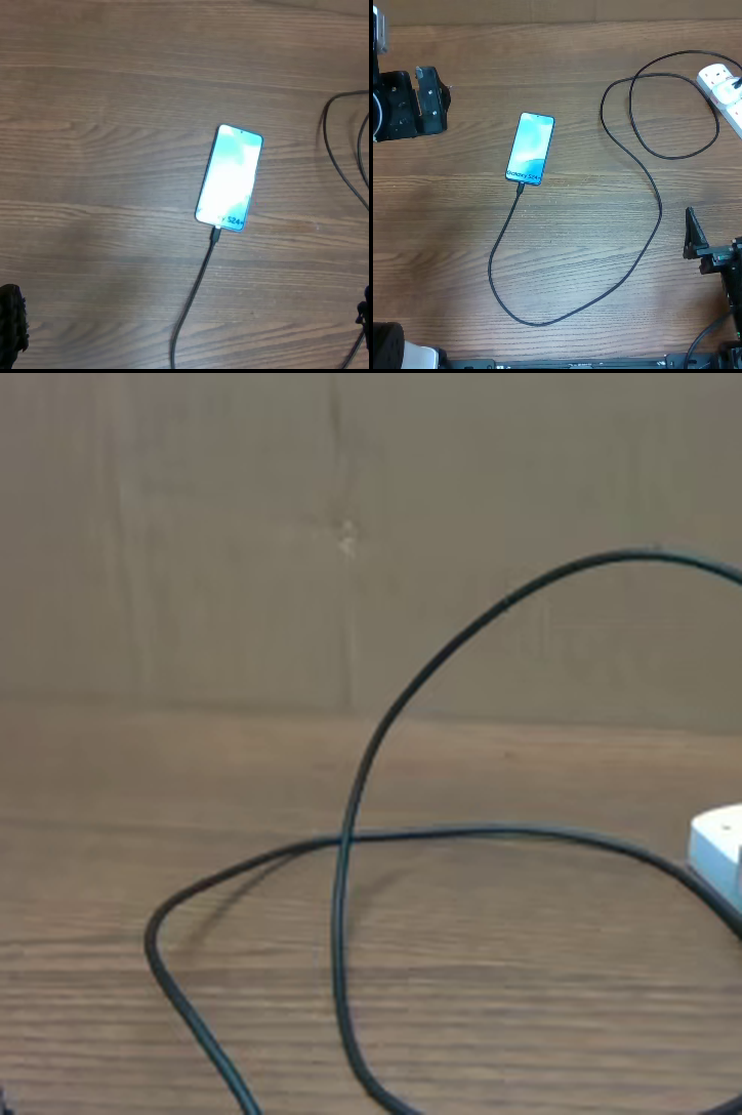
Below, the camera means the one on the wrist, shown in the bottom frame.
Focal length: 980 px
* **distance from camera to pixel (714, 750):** 58.1 cm
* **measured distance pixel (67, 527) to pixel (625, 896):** 43.7 cm
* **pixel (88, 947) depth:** 43.7 cm
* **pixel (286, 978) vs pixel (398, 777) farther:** Pixel (398, 777)
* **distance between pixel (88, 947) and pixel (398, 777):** 20.3 cm
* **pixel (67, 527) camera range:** 66.4 cm
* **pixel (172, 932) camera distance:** 44.5 cm
